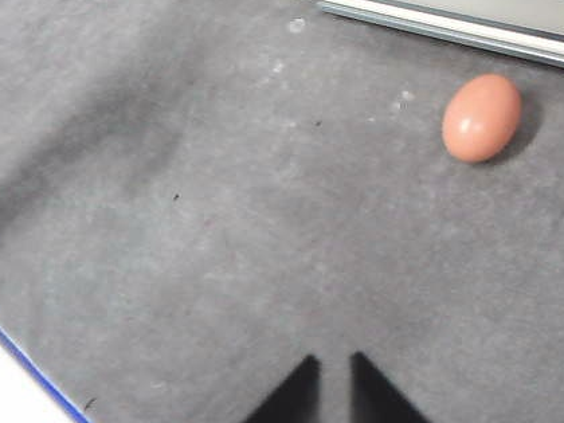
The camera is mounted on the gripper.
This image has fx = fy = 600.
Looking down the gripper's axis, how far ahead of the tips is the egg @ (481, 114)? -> 25.4 cm
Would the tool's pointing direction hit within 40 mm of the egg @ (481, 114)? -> no
